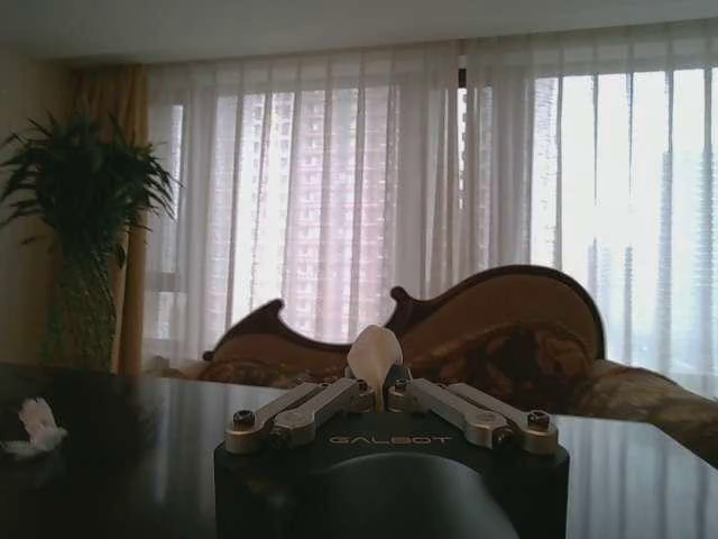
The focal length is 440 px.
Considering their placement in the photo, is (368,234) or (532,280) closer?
(532,280)

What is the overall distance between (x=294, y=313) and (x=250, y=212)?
670 millimetres

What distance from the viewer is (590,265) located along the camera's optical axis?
2.268 m

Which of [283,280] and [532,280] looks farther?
[283,280]

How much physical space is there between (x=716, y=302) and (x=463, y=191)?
1344 mm

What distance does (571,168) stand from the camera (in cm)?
232.0

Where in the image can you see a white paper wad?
(373, 354)

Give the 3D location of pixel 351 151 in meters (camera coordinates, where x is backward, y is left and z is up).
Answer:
(-2.552, 0.014, 0.707)

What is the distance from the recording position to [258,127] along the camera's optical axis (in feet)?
8.782

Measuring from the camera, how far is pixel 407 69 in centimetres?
250.9

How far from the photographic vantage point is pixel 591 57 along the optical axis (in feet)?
7.634

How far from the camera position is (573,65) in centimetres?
234.4

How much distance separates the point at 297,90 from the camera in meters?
2.636

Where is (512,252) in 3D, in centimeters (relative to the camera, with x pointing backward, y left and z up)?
(-236.4, -85.3, 11.0)

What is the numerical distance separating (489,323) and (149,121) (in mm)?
2464

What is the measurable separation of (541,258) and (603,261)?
30.9cm

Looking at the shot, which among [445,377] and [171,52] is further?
[171,52]

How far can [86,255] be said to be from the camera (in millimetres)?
2069
